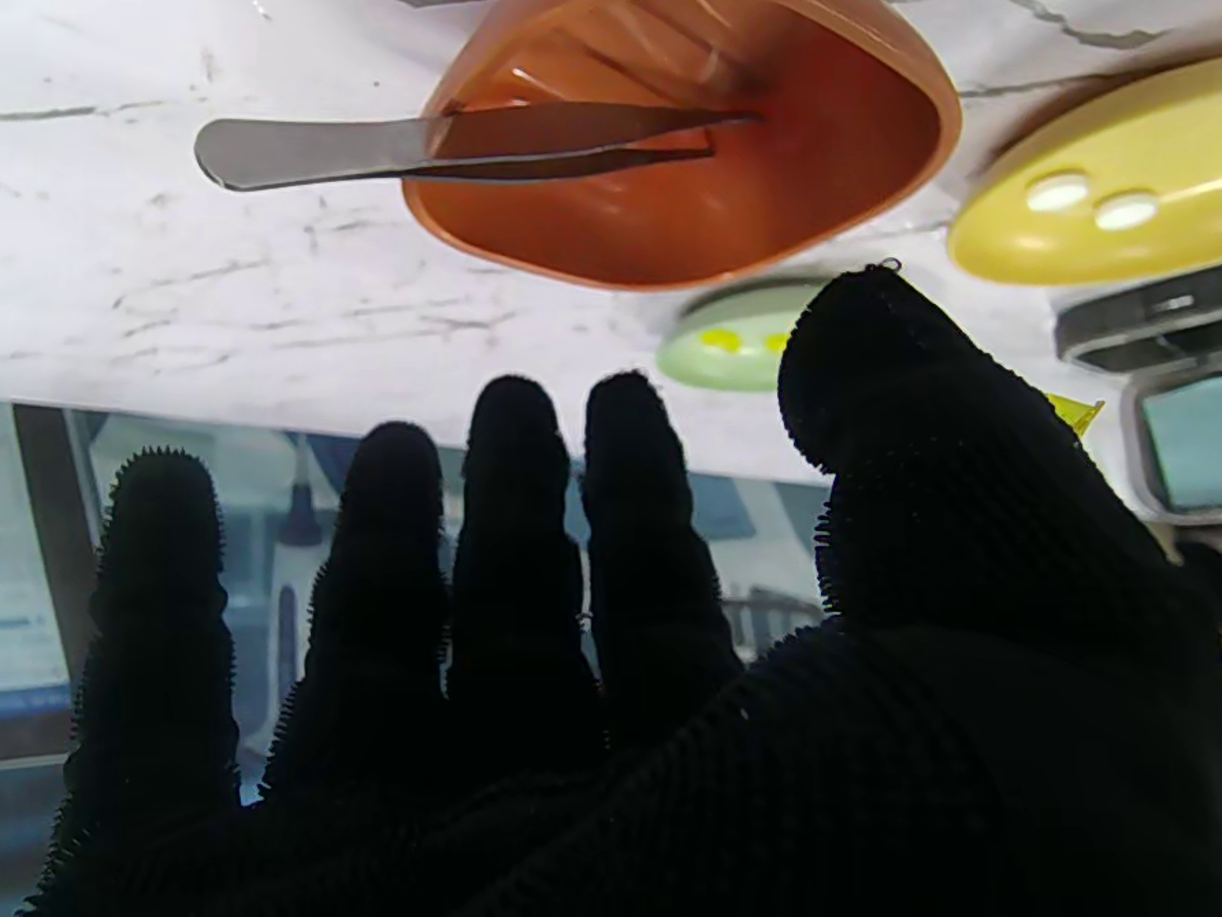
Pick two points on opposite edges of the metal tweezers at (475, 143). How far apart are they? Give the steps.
Real size ≈ 1.1 cm
Edges: (474, 111), (477, 180)
Size in pixels = sqrt((477 - 474)^2 + (180 - 111)^2) = 69 px
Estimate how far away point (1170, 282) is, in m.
0.27
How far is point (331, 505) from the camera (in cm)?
69.6
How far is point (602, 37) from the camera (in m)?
0.16
